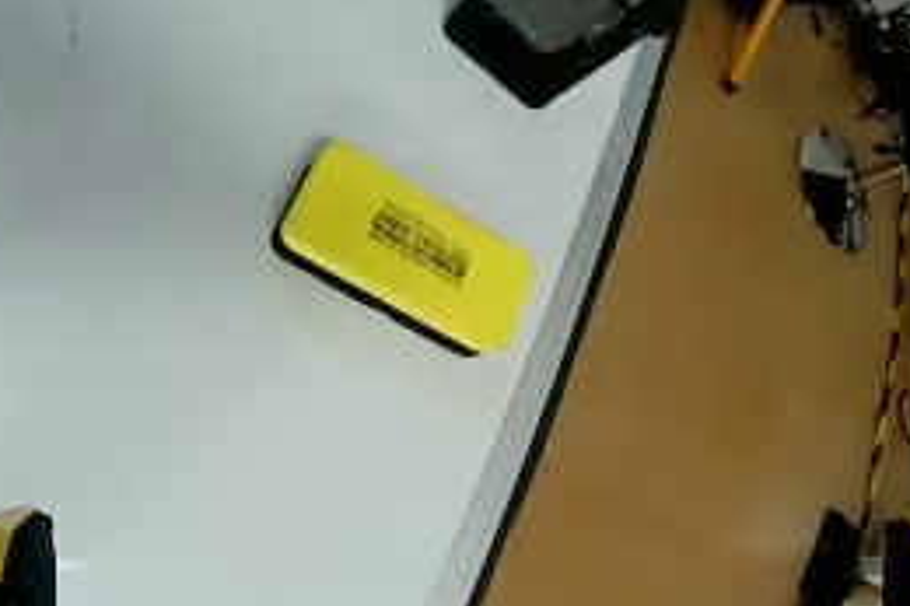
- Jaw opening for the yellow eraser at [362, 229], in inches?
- about 2.0 inches
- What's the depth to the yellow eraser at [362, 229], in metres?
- about 0.300 metres
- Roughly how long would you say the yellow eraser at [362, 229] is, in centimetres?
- about 11.0 centimetres
